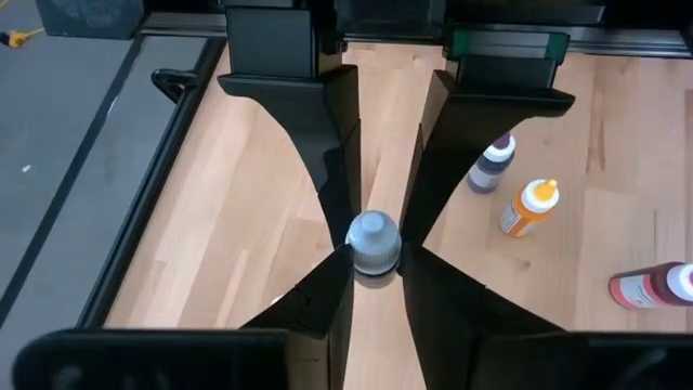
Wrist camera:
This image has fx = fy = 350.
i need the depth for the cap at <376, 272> Roughly 4.5 in.
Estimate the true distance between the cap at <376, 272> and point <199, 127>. Roughly 18.7 in.
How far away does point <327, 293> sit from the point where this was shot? Roughly 2.8 in.
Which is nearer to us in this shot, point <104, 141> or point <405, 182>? Point <405, 182>.
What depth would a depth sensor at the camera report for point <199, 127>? Roughly 20.1 in.
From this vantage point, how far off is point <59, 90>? Roughly 74.9 in.
